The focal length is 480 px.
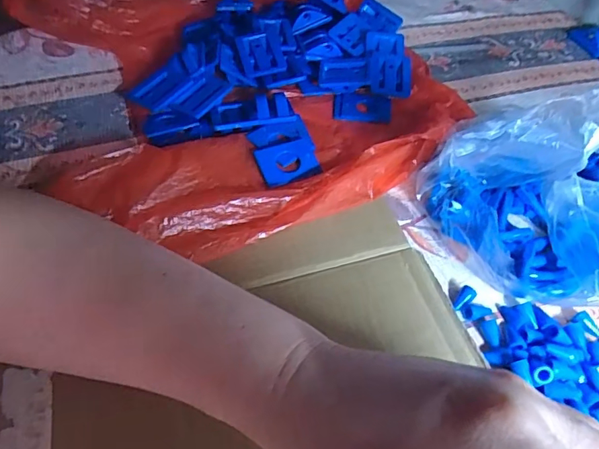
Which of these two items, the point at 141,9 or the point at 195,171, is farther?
the point at 141,9

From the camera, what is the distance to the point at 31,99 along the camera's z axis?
39.7 cm

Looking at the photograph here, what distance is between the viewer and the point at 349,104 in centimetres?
40.4

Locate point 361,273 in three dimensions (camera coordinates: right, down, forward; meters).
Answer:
(0.038, 0.030, 0.296)

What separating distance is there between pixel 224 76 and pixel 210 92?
0.02 metres

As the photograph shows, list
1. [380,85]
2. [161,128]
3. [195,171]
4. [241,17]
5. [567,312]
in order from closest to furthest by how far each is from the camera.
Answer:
[567,312]
[195,171]
[161,128]
[380,85]
[241,17]

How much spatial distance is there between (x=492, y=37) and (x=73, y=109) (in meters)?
0.41

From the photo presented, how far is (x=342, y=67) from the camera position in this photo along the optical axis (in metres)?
0.42

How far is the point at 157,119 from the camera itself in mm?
376

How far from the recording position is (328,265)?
0.979 ft

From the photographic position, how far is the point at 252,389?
16.8cm

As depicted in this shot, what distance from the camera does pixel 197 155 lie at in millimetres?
333

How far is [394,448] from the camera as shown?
142mm

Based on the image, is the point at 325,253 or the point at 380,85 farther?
the point at 380,85

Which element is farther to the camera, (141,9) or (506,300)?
(141,9)

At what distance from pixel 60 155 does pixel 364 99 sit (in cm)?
24.6

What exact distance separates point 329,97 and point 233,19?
0.429 feet

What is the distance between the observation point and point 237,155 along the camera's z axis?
1.130 ft

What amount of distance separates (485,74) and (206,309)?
385 millimetres

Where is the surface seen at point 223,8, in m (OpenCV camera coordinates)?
(-0.073, -0.207, 0.461)

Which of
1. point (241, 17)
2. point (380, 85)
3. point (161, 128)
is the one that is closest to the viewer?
point (161, 128)

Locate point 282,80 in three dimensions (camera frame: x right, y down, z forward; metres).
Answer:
(-0.015, -0.120, 0.400)

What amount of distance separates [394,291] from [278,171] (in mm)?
117
